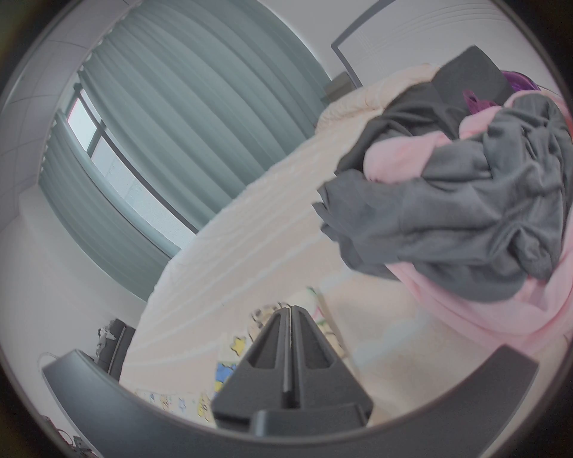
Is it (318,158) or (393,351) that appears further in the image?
(318,158)

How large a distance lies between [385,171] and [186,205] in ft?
4.841

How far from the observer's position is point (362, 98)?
0.429 meters

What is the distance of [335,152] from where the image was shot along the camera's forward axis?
0.388 metres

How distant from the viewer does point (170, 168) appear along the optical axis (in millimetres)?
1042

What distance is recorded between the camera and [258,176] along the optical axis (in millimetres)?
1215

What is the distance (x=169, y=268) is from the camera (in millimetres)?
913

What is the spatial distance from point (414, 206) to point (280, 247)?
20.1 cm

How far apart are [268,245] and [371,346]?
8.78 inches

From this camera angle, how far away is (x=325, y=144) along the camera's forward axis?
0.508 metres

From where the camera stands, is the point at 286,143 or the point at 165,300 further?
the point at 286,143

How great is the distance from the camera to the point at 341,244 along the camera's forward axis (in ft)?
0.521

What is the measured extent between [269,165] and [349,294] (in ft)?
4.018

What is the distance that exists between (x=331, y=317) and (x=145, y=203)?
6.018 ft

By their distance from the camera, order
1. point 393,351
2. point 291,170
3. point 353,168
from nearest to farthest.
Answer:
point 393,351, point 353,168, point 291,170

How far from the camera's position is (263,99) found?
94.1 cm

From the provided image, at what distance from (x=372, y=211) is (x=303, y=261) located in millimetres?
108

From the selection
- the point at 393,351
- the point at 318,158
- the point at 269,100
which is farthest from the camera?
the point at 269,100

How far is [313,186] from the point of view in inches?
13.21

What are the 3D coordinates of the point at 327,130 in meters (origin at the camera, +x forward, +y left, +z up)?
(0.665, -0.202, 0.484)

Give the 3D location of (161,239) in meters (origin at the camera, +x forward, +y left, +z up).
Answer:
(1.325, 1.282, -0.109)

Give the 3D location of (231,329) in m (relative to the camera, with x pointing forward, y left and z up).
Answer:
(0.184, 0.075, -0.139)
